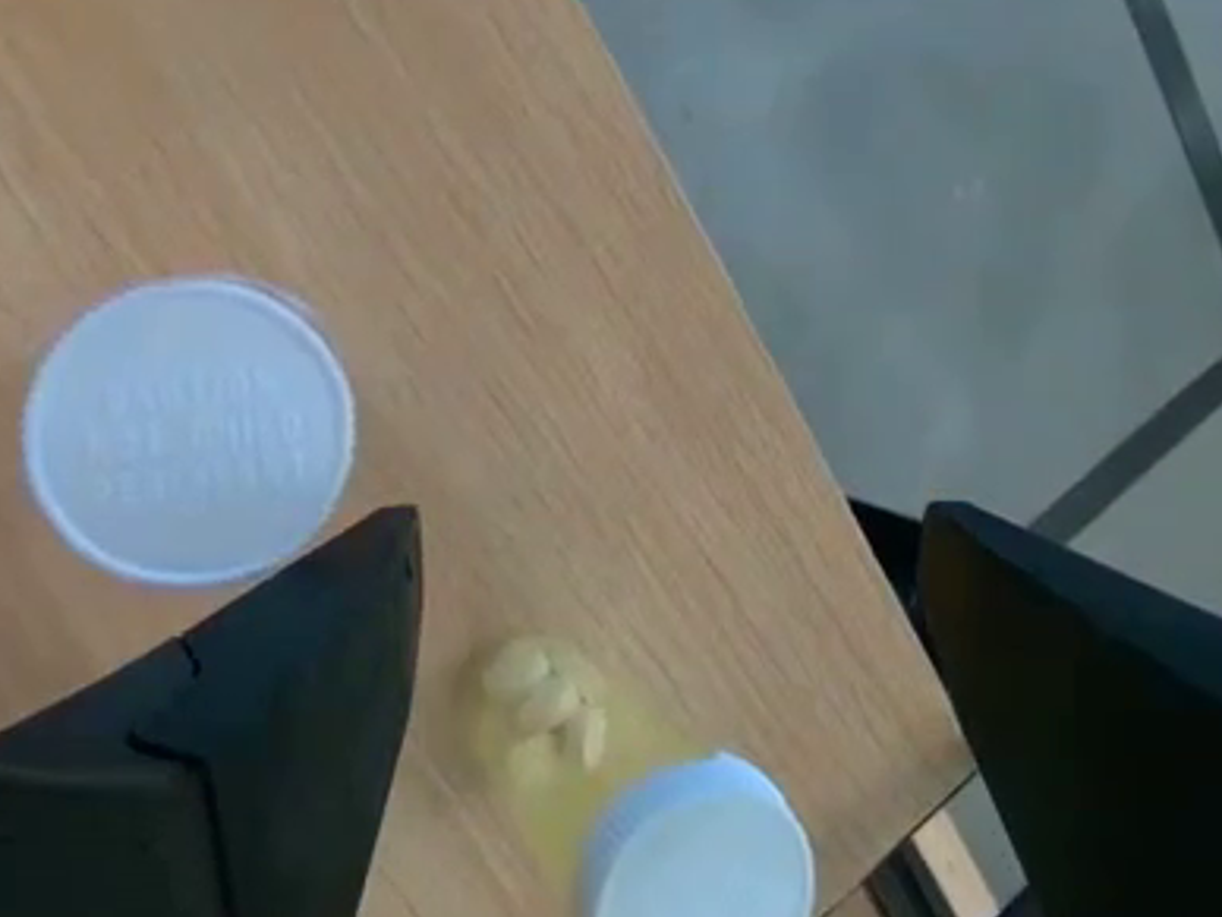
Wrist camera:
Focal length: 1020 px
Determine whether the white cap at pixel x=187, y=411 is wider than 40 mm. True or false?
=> False
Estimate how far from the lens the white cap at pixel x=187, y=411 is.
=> 0.085 m
